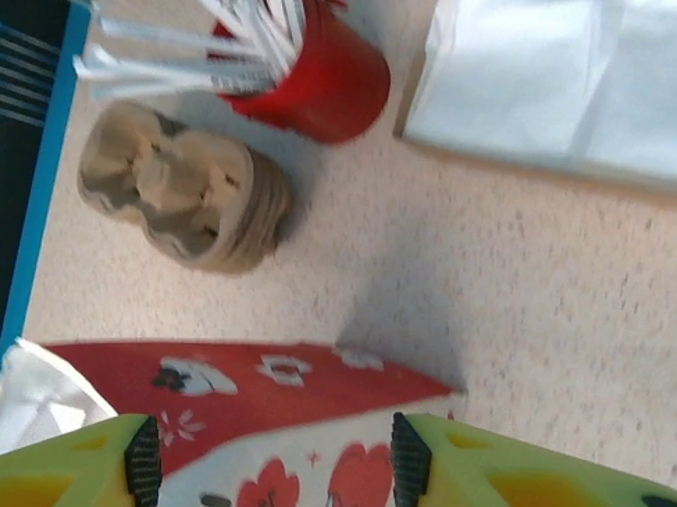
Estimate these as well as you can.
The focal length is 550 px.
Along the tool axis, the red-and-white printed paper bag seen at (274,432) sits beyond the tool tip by 9.2 cm.
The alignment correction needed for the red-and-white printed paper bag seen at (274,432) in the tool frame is 0.2 cm right and 9.4 cm down.
